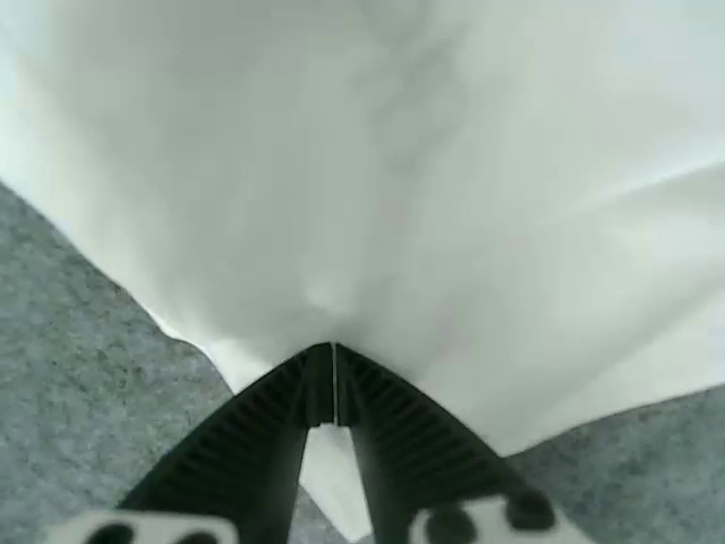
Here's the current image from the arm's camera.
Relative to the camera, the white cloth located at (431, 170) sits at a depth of 129mm.
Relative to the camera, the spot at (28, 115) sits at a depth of 118mm.
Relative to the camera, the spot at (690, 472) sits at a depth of 169mm.
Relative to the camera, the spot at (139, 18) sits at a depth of 110mm.
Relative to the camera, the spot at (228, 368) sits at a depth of 151mm.
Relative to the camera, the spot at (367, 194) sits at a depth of 136mm.
